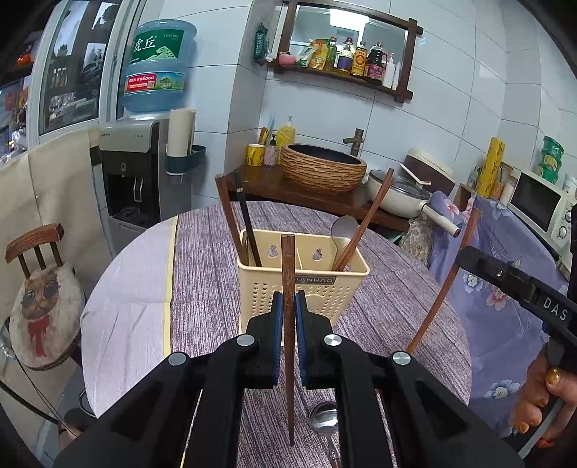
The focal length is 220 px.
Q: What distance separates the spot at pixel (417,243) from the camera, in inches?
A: 31.5 inches from the camera.
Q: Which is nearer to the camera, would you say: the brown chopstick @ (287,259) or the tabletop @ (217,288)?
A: The nearer one is the brown chopstick.
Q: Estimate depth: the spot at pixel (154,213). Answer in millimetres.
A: Its depth is about 717 millimetres.
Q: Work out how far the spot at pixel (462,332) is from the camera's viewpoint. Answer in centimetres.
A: Its depth is about 34.6 centimetres.
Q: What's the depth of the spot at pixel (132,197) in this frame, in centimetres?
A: The camera is 70.3 centimetres from the spot at pixel (132,197).
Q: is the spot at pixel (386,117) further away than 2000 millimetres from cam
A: no
